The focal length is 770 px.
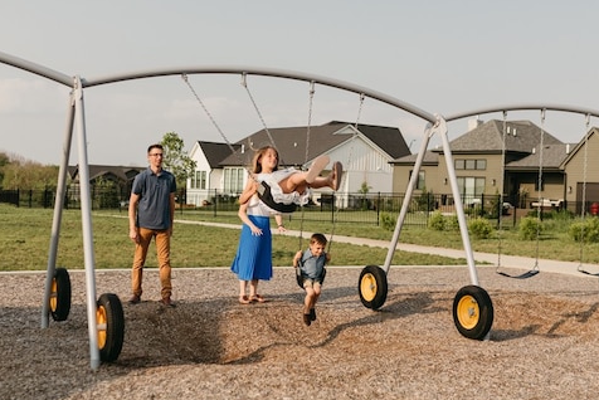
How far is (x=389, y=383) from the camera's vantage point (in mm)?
5813

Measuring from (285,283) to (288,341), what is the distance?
4529mm

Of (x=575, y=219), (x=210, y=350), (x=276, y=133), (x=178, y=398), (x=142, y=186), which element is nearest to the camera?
(x=178, y=398)

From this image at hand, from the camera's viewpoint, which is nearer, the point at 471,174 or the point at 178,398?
the point at 178,398

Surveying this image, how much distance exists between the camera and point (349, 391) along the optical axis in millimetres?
5526

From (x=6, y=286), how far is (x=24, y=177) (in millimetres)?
48850

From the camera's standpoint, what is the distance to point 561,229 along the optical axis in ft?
93.1

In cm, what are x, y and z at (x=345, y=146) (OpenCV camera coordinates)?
(306, -356, 5109)

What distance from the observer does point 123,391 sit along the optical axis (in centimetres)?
530

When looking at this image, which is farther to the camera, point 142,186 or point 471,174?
point 471,174

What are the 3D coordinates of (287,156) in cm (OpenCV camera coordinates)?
(-83, -301, 5320)

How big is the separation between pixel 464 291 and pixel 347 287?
3.97 m

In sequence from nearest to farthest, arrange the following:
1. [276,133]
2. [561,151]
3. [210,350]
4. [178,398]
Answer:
1. [178,398]
2. [210,350]
3. [561,151]
4. [276,133]

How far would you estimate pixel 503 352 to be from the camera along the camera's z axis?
290 inches

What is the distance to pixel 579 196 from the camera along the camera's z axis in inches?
1663

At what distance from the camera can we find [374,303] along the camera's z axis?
378 inches

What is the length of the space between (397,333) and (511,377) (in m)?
2.13

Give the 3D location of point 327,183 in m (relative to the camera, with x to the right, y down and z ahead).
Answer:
(0.32, -0.19, 8.58)

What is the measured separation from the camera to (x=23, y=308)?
902cm

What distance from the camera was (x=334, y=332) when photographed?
8.34 metres

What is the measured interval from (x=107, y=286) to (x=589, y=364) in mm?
7138

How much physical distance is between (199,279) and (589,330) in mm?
6071

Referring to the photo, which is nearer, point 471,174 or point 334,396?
point 334,396
